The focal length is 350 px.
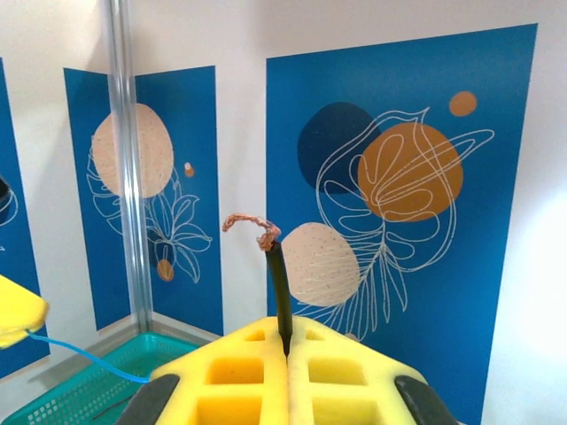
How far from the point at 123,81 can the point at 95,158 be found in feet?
0.634

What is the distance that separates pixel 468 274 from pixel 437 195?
0.435ft

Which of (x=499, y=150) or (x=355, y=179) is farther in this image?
(x=355, y=179)

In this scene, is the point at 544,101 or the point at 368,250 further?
the point at 368,250

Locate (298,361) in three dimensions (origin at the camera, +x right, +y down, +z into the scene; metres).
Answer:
(0.003, 0.030, 0.071)

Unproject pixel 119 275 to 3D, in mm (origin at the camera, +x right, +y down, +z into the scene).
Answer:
(-422, 164, 899)

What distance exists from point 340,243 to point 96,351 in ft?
2.204

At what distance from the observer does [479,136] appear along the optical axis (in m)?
0.496

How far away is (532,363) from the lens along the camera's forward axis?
51.3 centimetres

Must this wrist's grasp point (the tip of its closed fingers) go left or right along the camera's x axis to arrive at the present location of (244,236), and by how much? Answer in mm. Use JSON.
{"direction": "left", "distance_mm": 82}

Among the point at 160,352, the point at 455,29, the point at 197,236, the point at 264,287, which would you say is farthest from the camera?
the point at 160,352

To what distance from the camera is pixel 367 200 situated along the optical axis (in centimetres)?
59.7

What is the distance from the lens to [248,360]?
72mm

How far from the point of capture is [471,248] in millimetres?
527

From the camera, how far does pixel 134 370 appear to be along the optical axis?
851 mm

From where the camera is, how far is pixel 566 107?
0.442 metres

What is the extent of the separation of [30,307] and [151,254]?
0.746 meters

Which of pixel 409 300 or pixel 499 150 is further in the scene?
pixel 409 300

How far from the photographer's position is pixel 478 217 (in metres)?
0.514

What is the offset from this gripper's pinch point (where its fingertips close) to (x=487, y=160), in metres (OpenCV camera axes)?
(0.294, -0.108, 0.402)

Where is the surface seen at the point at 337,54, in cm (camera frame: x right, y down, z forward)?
(9.3, -26.4, 57.9)

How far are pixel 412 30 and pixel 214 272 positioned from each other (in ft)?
2.027

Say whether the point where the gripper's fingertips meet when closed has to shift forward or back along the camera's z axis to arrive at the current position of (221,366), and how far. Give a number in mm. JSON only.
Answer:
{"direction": "back", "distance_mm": 22}

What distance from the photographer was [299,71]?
2.033 ft

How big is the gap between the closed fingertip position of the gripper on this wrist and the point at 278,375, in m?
0.030

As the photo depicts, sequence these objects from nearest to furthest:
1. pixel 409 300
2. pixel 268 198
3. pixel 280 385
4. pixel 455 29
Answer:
pixel 280 385
pixel 455 29
pixel 409 300
pixel 268 198

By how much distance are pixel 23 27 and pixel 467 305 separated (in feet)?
3.072
